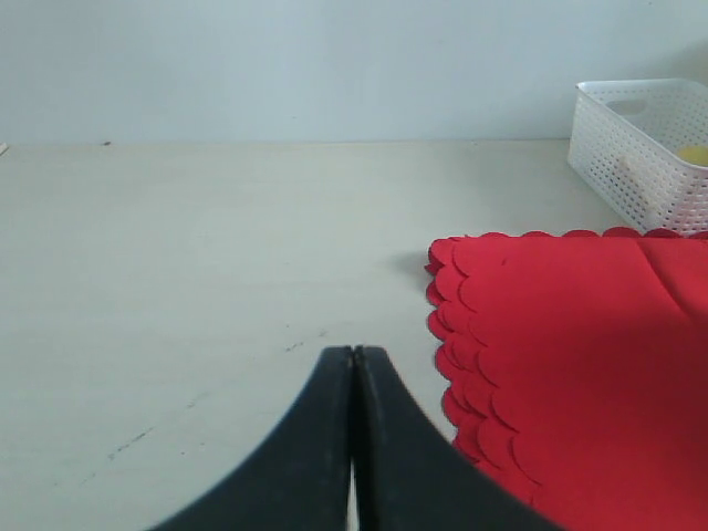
How far off is pixel x=141, y=334 from whoever took this picture?
Answer:
0.402 m
delta depth pixel x=214, y=143 vs pixel x=446, y=373?
Answer:
0.307 m
At what distance from the camera does pixel x=262, y=58 appear?
Answer:
0.620 m
Pixel x=643, y=94 is how far from the camera?
Answer:
0.628 m
